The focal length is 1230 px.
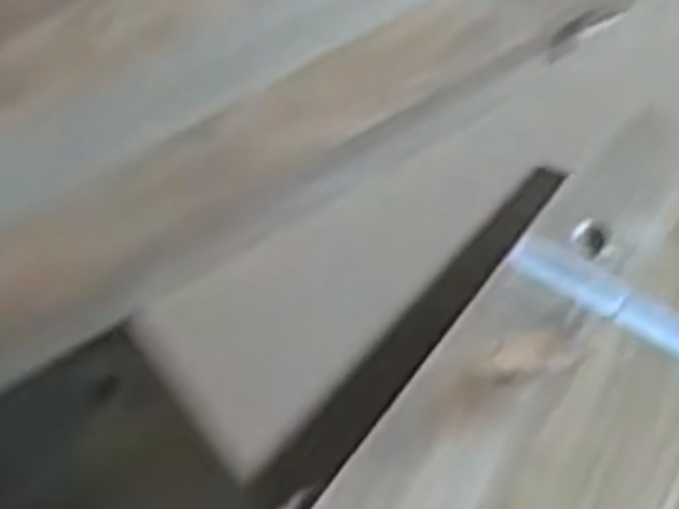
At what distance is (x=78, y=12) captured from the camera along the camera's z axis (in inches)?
22.58

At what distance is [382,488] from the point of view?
39.5 cm

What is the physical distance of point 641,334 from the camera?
45.1cm

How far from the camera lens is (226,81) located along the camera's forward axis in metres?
0.562

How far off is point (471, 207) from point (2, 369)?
21.9 centimetres

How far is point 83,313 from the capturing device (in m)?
0.530

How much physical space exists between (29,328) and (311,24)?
7.52 inches

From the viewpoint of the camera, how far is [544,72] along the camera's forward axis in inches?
22.92

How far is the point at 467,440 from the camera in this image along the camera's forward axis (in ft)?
1.347

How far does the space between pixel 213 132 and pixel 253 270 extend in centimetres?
6.6

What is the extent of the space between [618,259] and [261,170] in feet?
0.555

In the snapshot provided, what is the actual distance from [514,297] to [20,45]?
26.6 centimetres

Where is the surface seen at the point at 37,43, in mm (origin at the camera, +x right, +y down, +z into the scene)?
(-141, -99, 565)

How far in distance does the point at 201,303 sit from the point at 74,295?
55 mm

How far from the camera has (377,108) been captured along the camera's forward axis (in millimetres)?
566

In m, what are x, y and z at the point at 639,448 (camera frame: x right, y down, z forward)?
(0.101, 0.065, 0.420)

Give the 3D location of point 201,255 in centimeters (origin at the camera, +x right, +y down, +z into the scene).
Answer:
(-6.1, 0.0, 54.5)

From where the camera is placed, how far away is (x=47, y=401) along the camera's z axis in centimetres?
148.2
